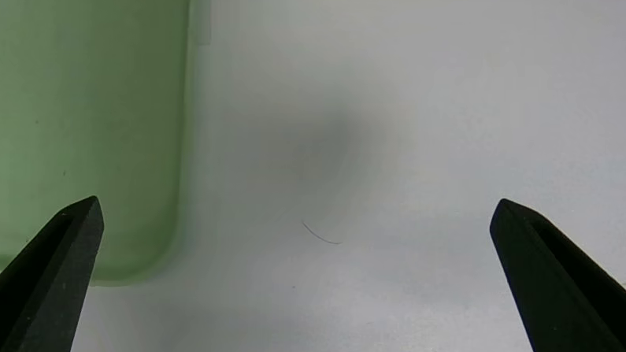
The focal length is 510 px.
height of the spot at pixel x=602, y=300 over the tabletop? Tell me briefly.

Its height is 13.6 cm.

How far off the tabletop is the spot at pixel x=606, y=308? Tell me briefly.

It's 13.7 cm up.

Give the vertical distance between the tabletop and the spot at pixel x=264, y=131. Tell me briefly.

Its height is 0.0 cm.

